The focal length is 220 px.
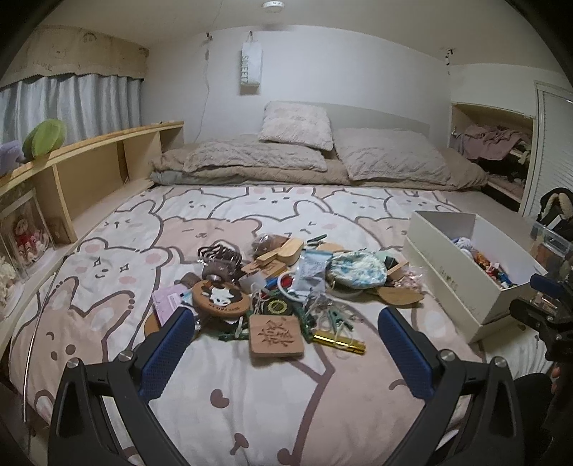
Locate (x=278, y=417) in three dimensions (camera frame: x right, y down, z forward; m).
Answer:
(-0.008, 0.203, 0.203)

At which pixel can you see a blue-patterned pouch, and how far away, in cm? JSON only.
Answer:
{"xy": [358, 270], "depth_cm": 39.3}

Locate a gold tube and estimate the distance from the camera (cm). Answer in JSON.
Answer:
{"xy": [339, 343], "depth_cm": 29.5}

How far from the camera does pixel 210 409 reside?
20.0 cm

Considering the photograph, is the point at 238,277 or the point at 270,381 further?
the point at 238,277

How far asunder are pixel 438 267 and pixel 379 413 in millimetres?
303

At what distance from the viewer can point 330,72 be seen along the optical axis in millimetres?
1049

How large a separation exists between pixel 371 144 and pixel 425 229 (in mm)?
819

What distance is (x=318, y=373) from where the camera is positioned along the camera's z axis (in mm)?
257

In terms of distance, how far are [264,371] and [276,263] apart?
24.2 cm

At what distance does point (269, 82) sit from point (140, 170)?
0.926 meters

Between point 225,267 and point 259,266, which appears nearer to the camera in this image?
point 225,267

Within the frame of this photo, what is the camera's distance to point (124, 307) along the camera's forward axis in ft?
1.044

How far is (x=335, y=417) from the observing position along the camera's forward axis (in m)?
0.201

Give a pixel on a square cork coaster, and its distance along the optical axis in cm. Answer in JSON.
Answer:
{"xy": [276, 335], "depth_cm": 29.4}

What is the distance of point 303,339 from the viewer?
0.311 metres

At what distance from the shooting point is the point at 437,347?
26.2 centimetres

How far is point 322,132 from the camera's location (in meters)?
1.052

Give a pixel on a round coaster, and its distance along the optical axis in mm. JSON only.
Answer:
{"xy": [220, 298], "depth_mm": 331}

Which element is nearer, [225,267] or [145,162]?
[225,267]

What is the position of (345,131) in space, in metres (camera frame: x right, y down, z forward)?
(0.358, -0.677, 1.145)
